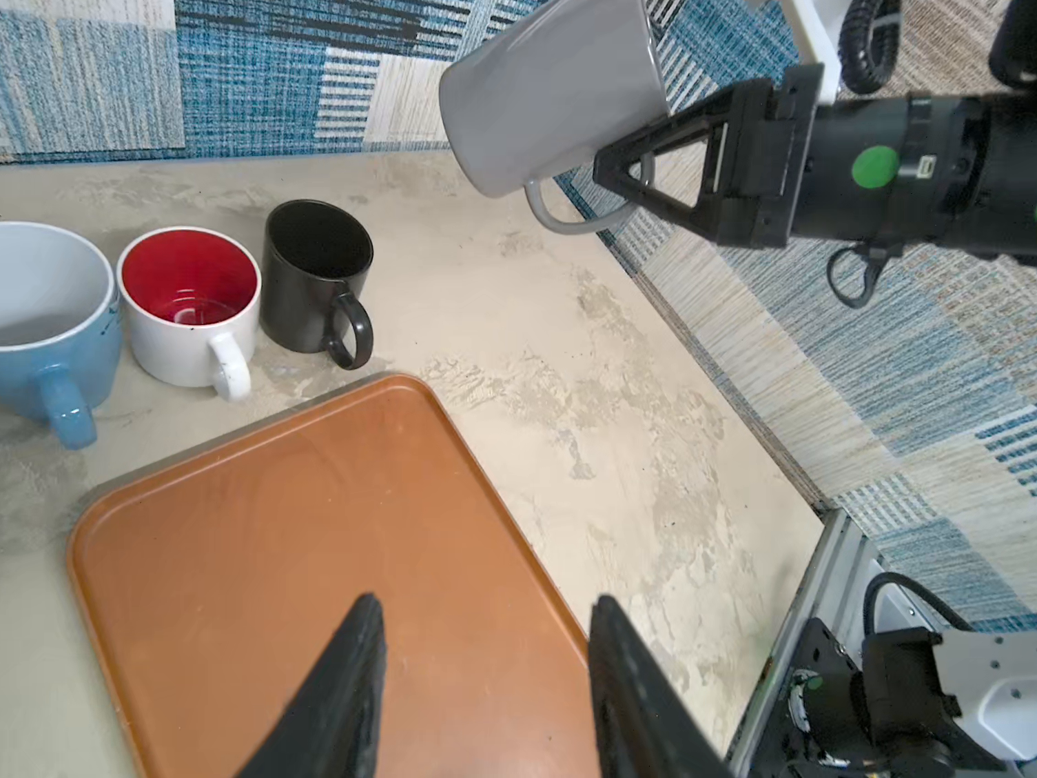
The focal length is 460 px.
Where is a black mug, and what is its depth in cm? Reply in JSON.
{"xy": [319, 243], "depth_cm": 40.9}
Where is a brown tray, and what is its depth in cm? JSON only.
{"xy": [227, 556], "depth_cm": 31.2}
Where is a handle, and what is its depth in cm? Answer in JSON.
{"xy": [232, 381], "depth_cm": 31.9}
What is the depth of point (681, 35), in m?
0.651
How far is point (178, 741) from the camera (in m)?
0.258
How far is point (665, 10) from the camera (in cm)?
65.6
